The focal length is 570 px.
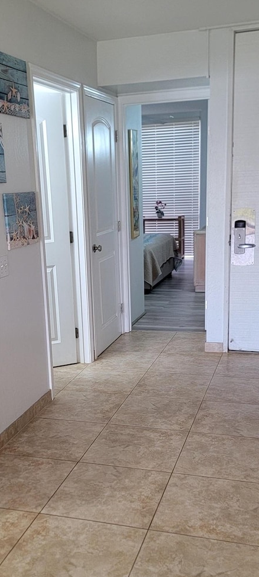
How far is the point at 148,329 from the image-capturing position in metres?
5.76

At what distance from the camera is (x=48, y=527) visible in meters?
2.38

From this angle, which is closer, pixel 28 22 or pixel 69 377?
pixel 28 22

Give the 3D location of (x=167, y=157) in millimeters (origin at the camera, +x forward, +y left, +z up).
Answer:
(10107, -647, 2248)

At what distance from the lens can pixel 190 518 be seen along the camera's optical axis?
7.95ft

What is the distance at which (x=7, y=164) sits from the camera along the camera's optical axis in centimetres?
323

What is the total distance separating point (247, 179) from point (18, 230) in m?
2.11

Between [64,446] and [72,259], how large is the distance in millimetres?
1759

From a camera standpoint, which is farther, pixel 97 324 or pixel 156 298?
pixel 156 298

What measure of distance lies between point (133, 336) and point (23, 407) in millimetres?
2163

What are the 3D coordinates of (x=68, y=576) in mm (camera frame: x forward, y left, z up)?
(2062, 229, -1089)

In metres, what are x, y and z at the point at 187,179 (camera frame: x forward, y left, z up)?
(10.08, -1.01, 1.87)

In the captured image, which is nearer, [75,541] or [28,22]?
[75,541]

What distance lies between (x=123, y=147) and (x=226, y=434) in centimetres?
304

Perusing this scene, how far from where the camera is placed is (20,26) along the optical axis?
338 cm

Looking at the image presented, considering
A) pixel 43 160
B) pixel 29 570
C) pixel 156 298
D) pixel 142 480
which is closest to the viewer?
pixel 29 570

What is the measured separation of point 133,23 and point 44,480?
317 centimetres

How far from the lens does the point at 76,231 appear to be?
449 cm

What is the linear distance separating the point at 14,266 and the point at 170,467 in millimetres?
1440

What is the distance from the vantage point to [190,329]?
5722 mm

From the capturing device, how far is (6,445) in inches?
127

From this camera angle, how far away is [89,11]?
12.4ft

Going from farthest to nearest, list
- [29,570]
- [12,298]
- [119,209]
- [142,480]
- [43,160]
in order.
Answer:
[119,209], [43,160], [12,298], [142,480], [29,570]
